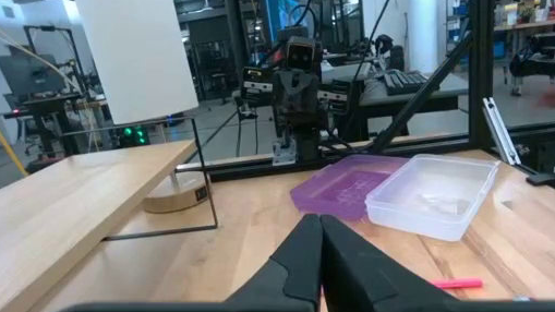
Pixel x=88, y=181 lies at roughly 392 millimetres from the camera.
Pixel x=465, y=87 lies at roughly 1025 millimetres from the camera.
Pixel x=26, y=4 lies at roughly 4514 millimetres from the camera.
